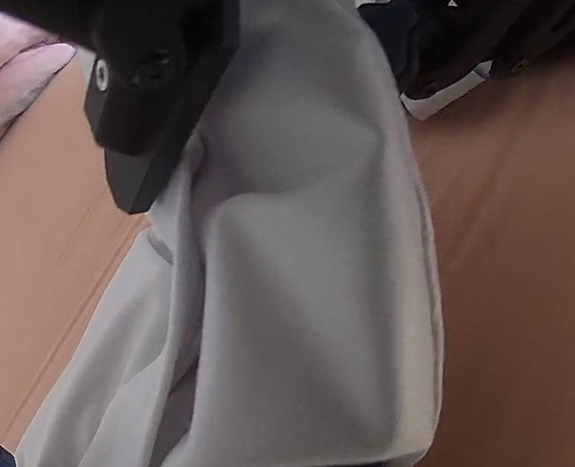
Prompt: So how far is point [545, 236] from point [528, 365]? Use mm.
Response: Approx. 50 mm

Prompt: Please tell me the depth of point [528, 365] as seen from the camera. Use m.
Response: Approx. 0.140 m

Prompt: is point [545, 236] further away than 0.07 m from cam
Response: Yep

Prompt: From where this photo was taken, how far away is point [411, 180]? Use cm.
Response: Approx. 8.7 cm

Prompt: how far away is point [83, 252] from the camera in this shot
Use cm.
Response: Approx. 31.0 cm

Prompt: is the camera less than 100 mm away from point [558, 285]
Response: Nope

